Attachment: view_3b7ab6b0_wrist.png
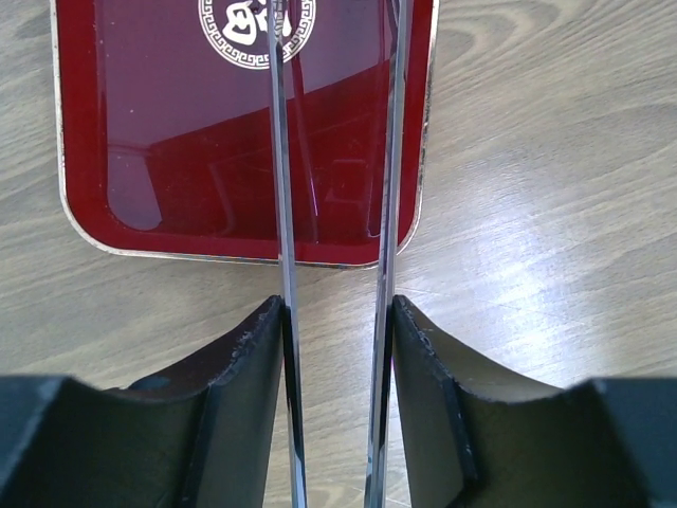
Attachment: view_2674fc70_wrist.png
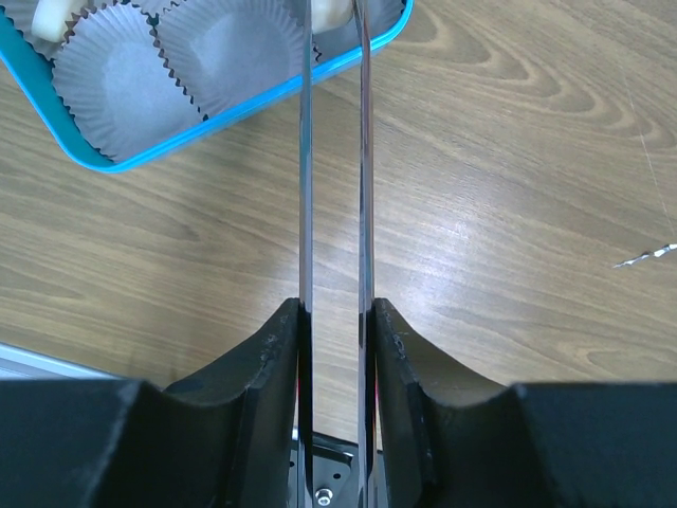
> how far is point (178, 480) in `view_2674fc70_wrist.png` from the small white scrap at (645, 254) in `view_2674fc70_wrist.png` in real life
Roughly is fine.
35 centimetres
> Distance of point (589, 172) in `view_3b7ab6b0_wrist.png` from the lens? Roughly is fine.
21 centimetres
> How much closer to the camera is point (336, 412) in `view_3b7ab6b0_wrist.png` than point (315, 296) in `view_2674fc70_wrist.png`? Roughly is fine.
6 centimetres
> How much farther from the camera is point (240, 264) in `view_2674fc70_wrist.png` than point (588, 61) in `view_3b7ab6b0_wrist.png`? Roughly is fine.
9 centimetres
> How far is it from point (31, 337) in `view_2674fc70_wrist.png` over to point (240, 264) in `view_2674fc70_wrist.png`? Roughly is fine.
16 centimetres
